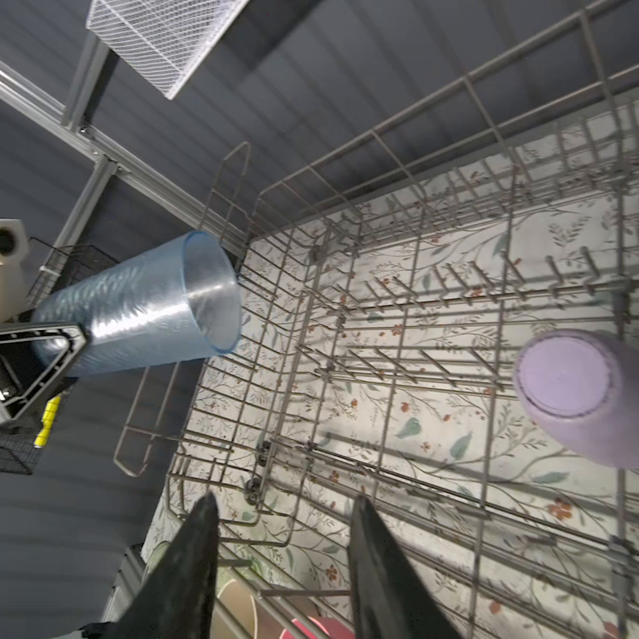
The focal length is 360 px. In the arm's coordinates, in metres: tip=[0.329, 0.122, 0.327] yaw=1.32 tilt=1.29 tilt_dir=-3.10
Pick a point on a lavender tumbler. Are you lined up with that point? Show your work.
Lavender tumbler: at (602, 399)
Going straight down, the gripper lands at: (597, 597)
Gap right in the image ≈ 0.067 m
Gap up in the image ≈ 0.066 m
Image right, in the arm's axes = (cos(yaw), sin(yaw)) = (cos(1.32), sin(1.32)) = (0.248, 0.969)
Image up, in the arm's axes = (-sin(yaw), cos(yaw)) = (-0.969, 0.248)
Move = gap right * image right + gap up * image up = 0.067 * (0.248, 0.969) + 0.066 * (-0.969, 0.248) = (-0.047, 0.081) m
Goal = tip + move = (0.329, 0.122) + (-0.047, 0.081) = (0.282, 0.203) m
Length of the move = sqrt((-0.047)^2 + 0.081^2) = 0.094 m
Lined up (within 0.02 m)? 0.094 >= 0.02, so no
